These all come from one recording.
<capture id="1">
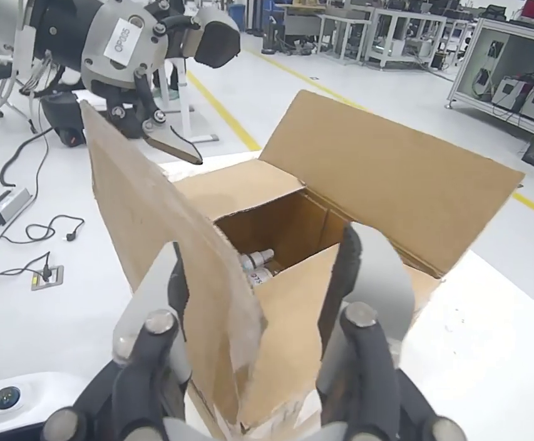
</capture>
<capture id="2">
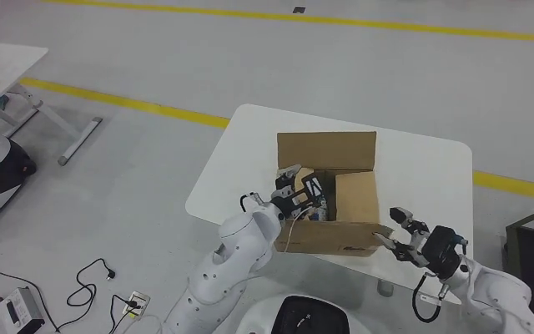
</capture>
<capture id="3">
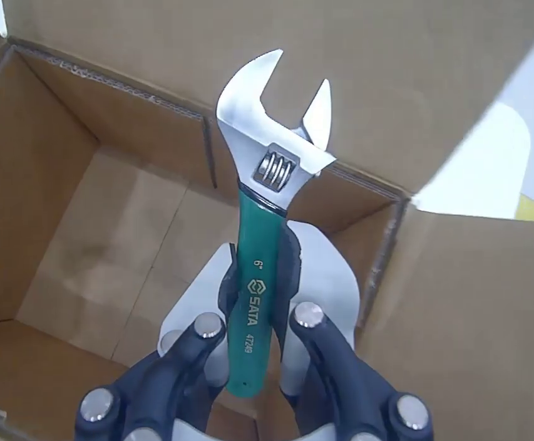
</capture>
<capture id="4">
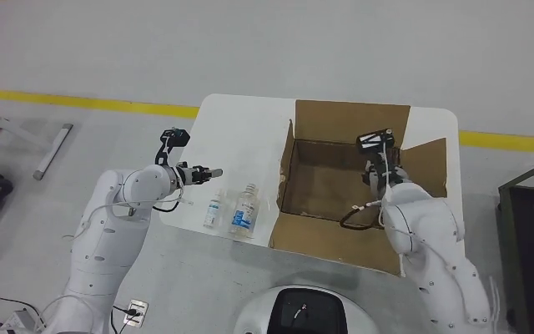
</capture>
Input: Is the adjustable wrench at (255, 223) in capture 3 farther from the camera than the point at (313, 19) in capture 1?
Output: no
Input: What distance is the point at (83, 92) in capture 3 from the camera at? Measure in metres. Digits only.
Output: 0.22
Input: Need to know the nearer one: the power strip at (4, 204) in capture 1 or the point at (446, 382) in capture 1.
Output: point at (446, 382) in capture 1
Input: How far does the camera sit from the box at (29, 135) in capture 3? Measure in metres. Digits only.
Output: 0.24
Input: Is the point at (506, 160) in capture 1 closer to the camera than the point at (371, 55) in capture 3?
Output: no
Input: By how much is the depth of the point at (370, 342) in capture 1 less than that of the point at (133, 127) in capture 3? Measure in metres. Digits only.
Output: 0.18
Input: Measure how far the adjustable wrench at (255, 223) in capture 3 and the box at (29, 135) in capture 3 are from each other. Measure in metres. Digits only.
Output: 0.24
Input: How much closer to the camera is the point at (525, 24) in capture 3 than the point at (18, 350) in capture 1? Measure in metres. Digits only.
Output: 0.80
